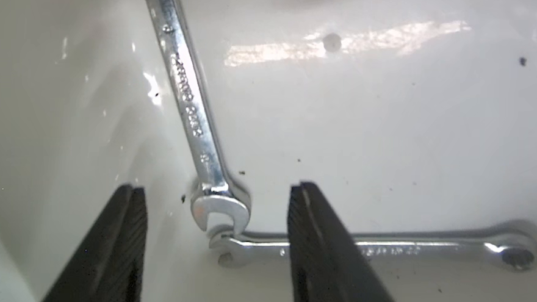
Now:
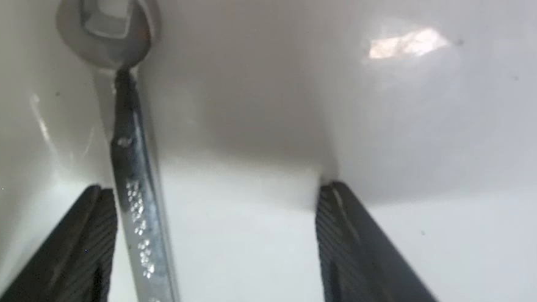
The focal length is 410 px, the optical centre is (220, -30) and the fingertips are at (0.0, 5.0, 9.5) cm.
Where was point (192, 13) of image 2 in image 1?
out of view
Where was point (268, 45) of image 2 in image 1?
out of view
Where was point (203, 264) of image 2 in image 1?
[242, 121]
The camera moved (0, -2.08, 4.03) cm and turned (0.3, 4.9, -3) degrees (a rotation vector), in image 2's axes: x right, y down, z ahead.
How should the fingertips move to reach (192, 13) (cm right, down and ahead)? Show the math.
Match in image 1: out of view, so can't triangulate
Depth ≈ 8.6 cm
Right of the camera = (x - centre x) * depth / focal length = (192 - 220) * 8.6 / 410 = -0.6 cm
Down from the camera = (y - centre y) * depth / focal length = (13 - (-30)) * 8.6 / 410 = 0.9 cm
From the fingertips = (right, down, depth) - fingertips = (-0.6, 0.9, 8.6) - (0.0, 5.0, 9.5) = (-0.6, -4.1, -0.9) cm
Would closing now pinch that exact spot? no
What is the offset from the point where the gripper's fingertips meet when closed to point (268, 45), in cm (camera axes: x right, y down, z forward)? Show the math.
Match in image 1: out of view, so can't triangulate
Depth ≈ 8.7 cm
Right of the camera = (x - centre x) * depth / focal length = (268 - 220) * 8.7 / 410 = 1.0 cm
Down from the camera = (y - centre y) * depth / focal length = (45 - (-30)) * 8.7 / 410 = 1.6 cm
From the fingertips = (right, down, depth) - fingertips = (1.0, 1.6, 8.7) - (0.0, 5.0, 9.5) = (1.0, -3.4, -0.8) cm
Would closing now pinch that exact spot? no
